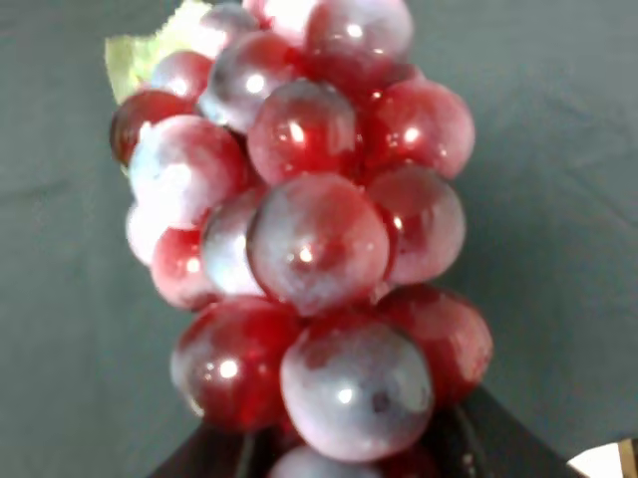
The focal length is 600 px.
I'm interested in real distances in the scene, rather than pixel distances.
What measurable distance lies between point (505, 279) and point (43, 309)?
0.30 metres

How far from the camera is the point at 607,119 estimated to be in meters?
0.43

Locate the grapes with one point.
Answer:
[310, 239]

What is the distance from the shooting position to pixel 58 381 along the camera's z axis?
35.1 cm

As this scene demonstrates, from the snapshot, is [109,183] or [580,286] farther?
[580,286]

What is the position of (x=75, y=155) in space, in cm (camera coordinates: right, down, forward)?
(-13.7, -4.8, 33.6)

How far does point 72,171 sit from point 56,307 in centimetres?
7.7

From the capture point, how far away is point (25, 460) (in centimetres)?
35.2

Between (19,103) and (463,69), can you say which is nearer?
(19,103)

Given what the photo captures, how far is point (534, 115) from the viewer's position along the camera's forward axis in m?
0.41

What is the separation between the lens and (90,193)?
0.34m

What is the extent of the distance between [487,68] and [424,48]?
0.153 ft

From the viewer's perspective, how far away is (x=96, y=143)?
0.34 meters

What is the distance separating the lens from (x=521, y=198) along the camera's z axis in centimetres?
41.9

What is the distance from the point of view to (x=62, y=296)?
345 millimetres

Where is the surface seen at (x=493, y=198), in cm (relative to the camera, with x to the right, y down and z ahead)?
(11.5, -3.0, 41.2)

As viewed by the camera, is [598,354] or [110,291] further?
[598,354]

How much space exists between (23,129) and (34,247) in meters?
0.06
